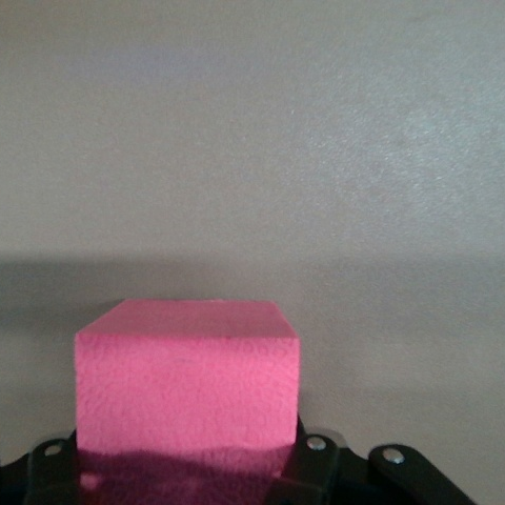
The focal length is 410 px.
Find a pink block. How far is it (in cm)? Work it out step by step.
Pixel: (188, 384)
Edges: (77, 401), (296, 401)
Size in the image = 296 - 77 = 219 px
True size ≈ 5.8 cm
Depth = focal length × true size / size in the image = 410 × 5.8 / 219 = 10.9 cm
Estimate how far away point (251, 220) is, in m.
0.166
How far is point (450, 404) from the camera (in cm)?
17.0
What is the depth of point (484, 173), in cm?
16.1
